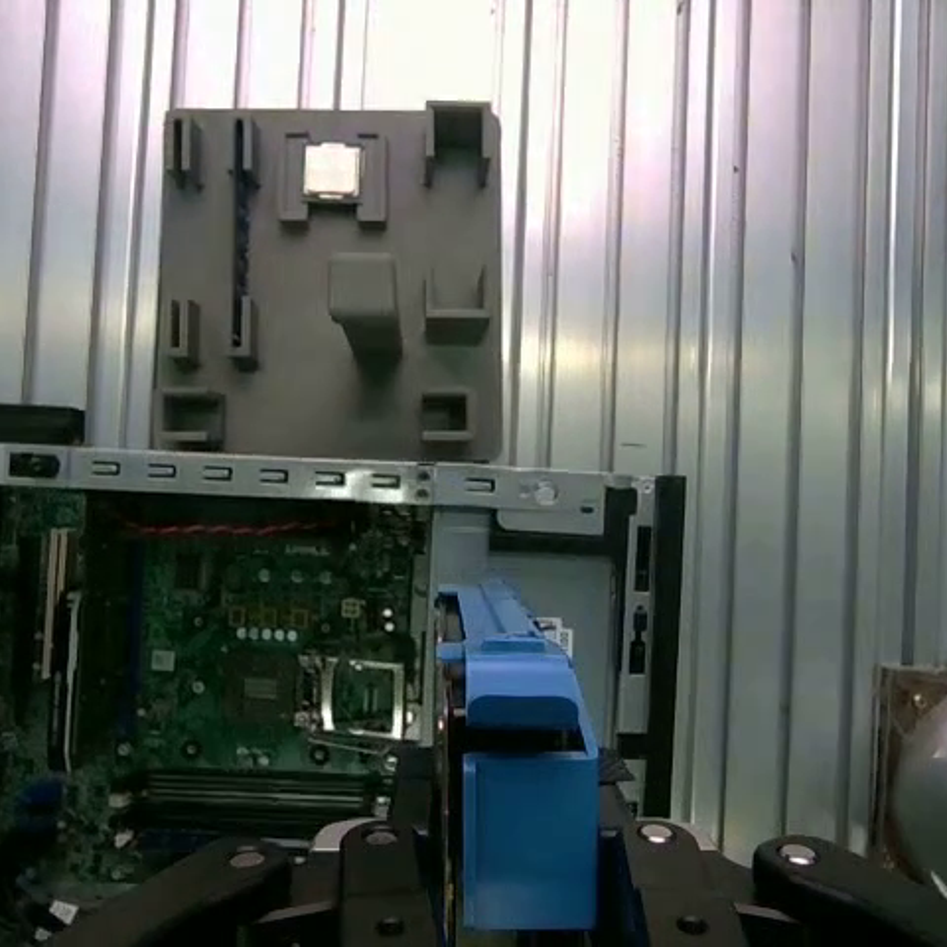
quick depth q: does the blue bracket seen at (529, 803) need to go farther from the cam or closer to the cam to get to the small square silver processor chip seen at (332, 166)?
Farther
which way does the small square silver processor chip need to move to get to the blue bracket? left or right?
Right
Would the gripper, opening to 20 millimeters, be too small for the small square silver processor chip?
Yes
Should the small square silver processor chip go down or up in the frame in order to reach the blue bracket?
Down
